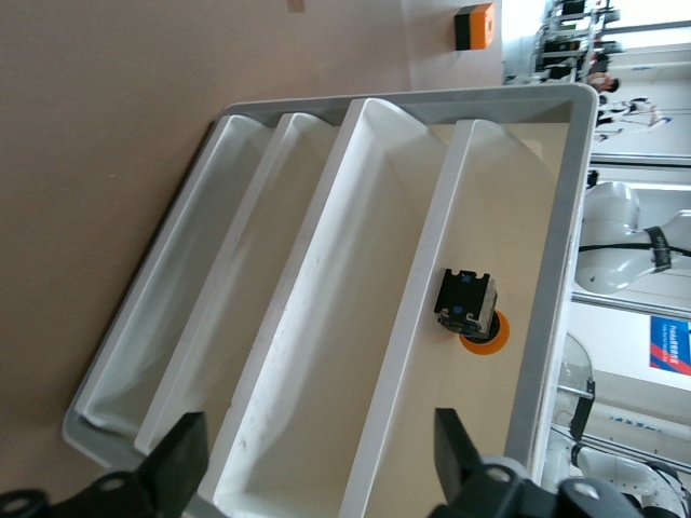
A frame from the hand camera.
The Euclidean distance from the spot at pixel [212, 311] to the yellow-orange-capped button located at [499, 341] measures 20.1 centimeters.
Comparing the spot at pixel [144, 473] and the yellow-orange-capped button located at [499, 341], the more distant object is the yellow-orange-capped button located at [499, 341].
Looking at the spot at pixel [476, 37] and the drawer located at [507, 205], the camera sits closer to the drawer located at [507, 205].
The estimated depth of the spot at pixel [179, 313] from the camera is 31.8 centimeters.
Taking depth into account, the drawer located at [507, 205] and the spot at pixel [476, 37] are 71.0 centimeters apart.
